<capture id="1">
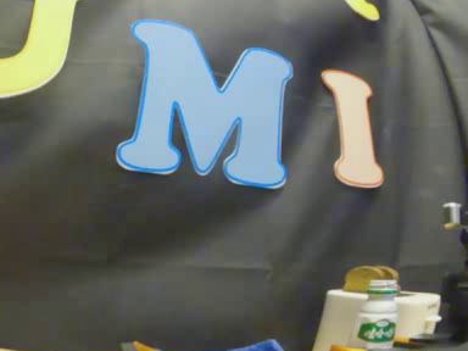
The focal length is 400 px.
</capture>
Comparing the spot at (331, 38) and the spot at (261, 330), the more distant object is the spot at (331, 38).
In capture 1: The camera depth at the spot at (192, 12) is 31.2 inches.
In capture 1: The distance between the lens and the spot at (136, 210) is 26.0 inches.
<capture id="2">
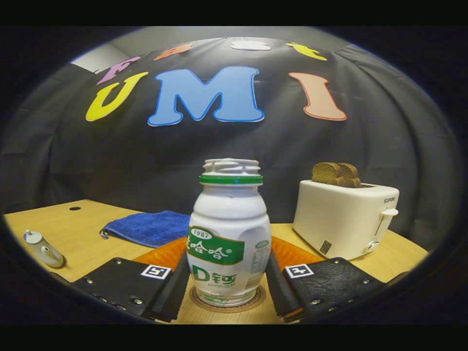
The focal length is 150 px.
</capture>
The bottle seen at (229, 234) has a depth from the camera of 3.0 inches.
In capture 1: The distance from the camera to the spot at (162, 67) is 28.4 inches.
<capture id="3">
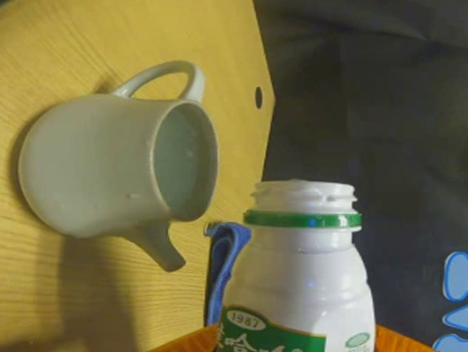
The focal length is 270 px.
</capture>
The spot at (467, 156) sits 17.5 inches from the camera.
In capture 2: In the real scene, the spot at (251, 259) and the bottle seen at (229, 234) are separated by 1.2 inches, point to point.
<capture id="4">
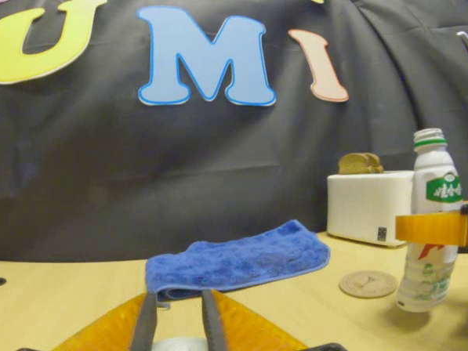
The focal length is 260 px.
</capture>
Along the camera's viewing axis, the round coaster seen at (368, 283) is 12.7 inches out.
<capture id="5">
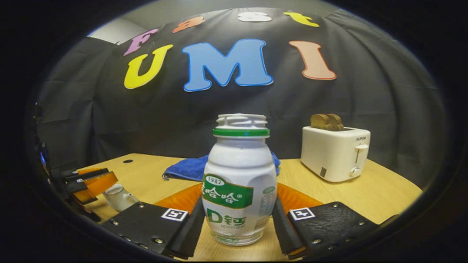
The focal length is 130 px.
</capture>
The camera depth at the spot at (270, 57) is 17.0 inches.
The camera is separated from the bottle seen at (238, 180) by 3.1 inches.
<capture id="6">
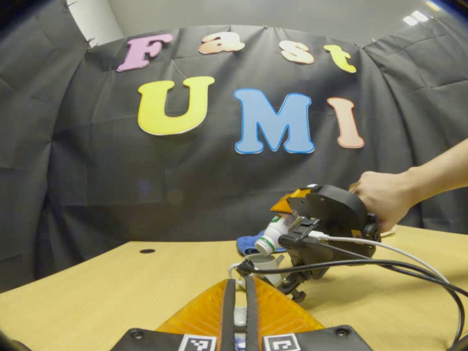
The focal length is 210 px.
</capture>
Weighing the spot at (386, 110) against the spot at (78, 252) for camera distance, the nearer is the spot at (78, 252).
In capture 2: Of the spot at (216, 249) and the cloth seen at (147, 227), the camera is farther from the cloth seen at (147, 227).
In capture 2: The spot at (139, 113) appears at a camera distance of 15.1 inches.
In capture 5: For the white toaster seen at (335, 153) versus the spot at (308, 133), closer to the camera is the white toaster seen at (335, 153).
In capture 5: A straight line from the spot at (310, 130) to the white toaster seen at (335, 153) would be 5.8 inches long.
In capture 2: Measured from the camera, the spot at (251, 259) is 3.2 inches away.
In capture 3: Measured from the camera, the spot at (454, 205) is 16.7 inches away.
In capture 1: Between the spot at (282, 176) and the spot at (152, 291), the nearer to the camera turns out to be the spot at (152, 291).
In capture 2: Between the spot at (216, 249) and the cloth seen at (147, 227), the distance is 9.9 inches.
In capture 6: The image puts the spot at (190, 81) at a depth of 33.6 inches.
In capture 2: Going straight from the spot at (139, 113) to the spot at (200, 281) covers 21.6 inches.
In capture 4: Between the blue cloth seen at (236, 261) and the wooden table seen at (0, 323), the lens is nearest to the wooden table.
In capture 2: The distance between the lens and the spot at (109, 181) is 16.7 inches.
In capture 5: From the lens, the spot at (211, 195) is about 3.3 inches away.
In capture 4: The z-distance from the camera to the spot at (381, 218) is 18.6 inches.
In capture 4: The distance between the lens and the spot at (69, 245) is 18.2 inches.
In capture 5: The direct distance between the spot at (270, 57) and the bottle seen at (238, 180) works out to 21.2 inches.
